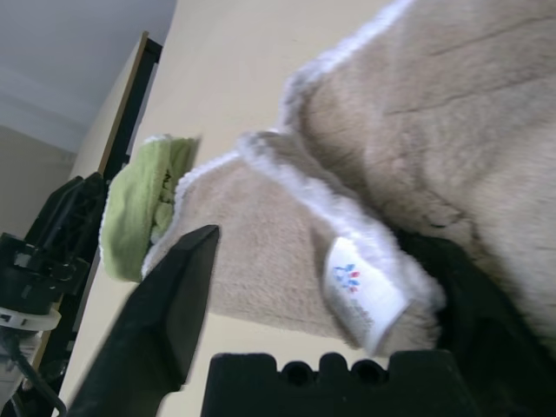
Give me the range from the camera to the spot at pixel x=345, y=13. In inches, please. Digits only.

8.5

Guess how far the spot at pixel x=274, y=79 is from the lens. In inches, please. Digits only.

10.4

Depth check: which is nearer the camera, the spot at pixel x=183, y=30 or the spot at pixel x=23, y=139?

spot at pixel x=183, y=30

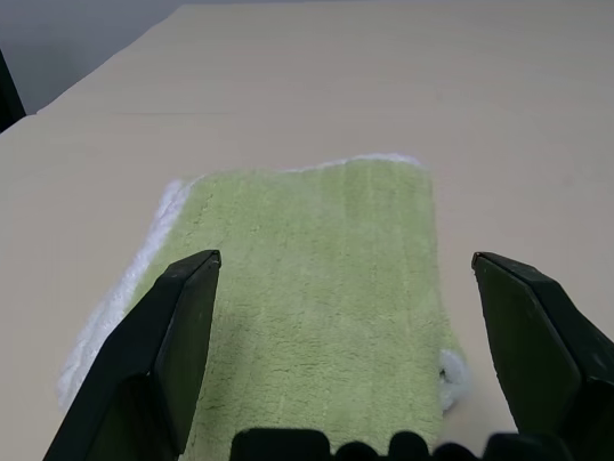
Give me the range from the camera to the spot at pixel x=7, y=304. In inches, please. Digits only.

9.0

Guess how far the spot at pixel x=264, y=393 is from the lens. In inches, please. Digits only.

5.6

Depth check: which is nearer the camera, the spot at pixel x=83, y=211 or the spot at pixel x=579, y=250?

spot at pixel x=579, y=250

